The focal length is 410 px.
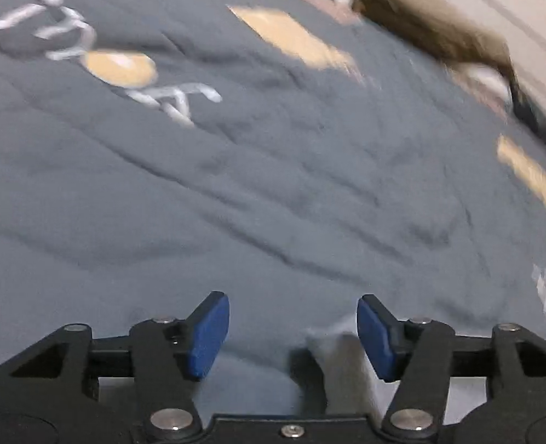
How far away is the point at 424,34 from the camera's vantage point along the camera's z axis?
110.9 cm

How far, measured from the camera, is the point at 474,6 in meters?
1.31

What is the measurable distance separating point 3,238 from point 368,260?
22.2 centimetres

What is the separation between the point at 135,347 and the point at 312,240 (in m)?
0.18

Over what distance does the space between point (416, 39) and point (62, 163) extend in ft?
3.89

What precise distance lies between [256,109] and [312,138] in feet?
0.19

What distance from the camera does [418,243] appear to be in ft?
1.06

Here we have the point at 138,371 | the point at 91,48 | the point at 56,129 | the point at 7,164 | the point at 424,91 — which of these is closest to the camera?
the point at 138,371

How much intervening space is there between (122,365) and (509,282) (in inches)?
14.61

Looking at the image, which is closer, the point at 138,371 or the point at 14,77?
the point at 138,371

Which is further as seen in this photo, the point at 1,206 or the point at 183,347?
the point at 1,206

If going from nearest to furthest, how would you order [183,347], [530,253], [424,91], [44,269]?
1. [183,347]
2. [44,269]
3. [530,253]
4. [424,91]

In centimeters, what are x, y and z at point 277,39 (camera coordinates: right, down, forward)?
(0.5, -27.8, 58.5)

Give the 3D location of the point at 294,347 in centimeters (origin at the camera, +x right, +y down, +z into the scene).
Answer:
(1.0, 6.2, 19.7)

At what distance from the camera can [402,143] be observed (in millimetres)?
467

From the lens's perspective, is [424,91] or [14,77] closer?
[14,77]

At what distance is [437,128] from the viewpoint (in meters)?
0.60

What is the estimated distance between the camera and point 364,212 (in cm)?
31.5

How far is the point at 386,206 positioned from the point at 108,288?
0.24 meters

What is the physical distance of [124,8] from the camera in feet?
1.18

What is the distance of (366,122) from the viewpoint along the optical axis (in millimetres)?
467

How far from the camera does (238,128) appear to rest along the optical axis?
321 millimetres

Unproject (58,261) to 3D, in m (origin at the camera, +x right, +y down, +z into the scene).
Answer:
(-0.100, 0.019, 0.172)
